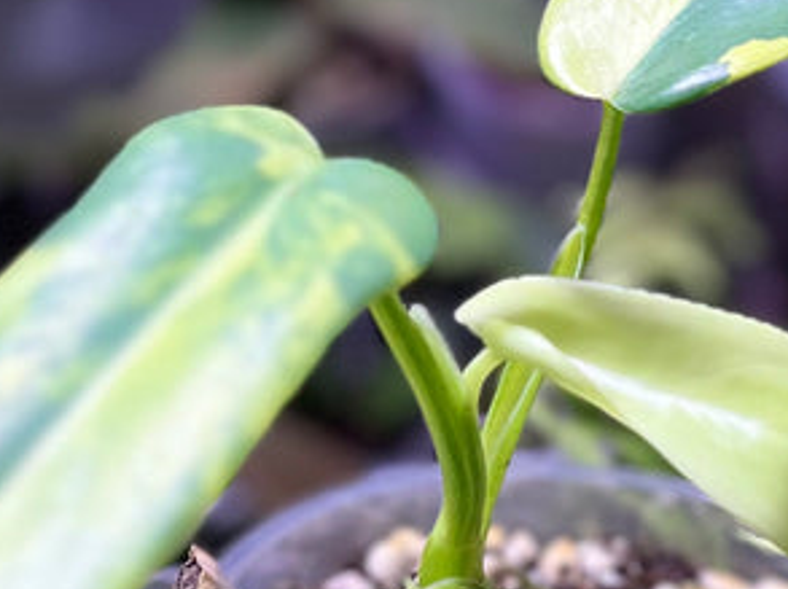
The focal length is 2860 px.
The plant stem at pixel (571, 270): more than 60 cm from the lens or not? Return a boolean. False
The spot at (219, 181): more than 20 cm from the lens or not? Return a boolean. True
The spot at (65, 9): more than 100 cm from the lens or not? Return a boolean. False
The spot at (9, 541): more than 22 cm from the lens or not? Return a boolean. True
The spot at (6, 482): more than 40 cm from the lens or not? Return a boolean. False
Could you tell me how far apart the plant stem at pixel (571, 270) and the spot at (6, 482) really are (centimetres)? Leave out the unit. 9.5
